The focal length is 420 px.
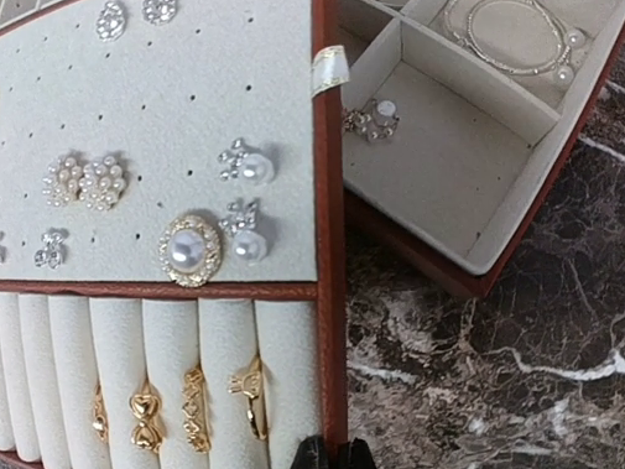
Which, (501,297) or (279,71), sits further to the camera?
(501,297)

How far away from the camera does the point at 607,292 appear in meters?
0.174

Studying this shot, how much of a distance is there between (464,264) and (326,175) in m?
0.064

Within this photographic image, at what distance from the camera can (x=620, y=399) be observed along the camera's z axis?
0.539 ft

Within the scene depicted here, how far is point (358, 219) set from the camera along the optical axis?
0.154 m

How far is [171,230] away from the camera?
0.305 ft

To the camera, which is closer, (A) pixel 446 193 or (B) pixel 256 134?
(B) pixel 256 134

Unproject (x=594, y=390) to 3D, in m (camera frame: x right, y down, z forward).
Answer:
(0.139, 0.077, 0.168)

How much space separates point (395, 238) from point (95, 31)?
116mm

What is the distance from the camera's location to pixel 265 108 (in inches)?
3.60

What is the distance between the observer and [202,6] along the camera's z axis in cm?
9.6

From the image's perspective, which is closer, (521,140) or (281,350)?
(281,350)

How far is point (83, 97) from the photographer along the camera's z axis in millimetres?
101

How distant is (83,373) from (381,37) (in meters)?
0.168

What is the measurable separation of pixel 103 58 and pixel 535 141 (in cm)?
18.1

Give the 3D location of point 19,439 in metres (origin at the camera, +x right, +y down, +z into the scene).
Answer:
(-0.094, 0.064, 0.101)

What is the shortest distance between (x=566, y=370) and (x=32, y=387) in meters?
0.218

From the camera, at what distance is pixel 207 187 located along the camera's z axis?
0.305 feet

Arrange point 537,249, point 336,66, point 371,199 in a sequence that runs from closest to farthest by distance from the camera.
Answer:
point 336,66 < point 371,199 < point 537,249

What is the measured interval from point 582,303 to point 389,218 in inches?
4.62

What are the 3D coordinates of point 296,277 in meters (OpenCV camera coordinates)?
(-0.003, 0.009, 0.088)

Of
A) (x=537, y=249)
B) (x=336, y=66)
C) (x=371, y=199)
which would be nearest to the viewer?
(x=336, y=66)

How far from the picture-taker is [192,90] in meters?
0.095
